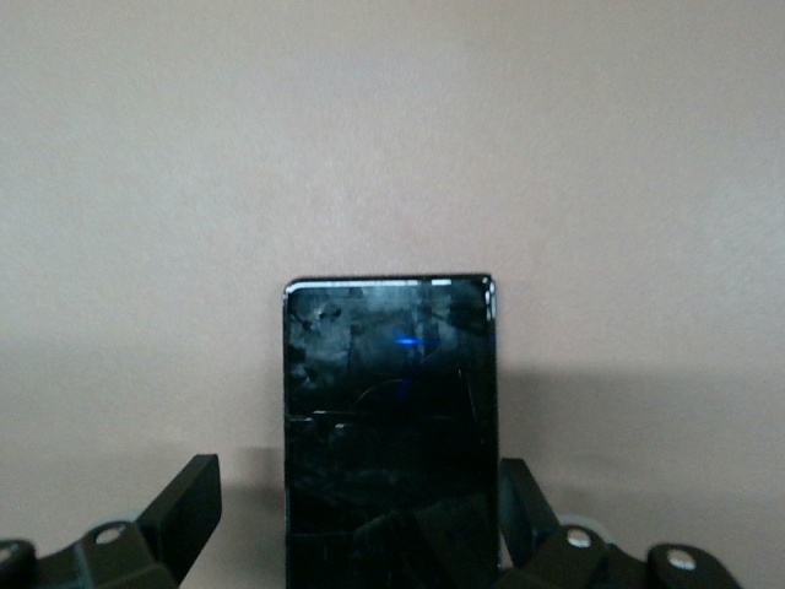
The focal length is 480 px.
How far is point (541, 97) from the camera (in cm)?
17.0
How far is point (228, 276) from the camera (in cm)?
17.3
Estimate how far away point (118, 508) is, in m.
0.173
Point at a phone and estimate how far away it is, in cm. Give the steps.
Location: (390, 420)
Edges: (285, 431), (497, 431)
Size in the image = 497 − 285 = 212 px
Real size ≈ 7.1 cm
Distance from the camera = focal length × real size / size in the image = 480 × 7.1 / 212 = 16.1 cm
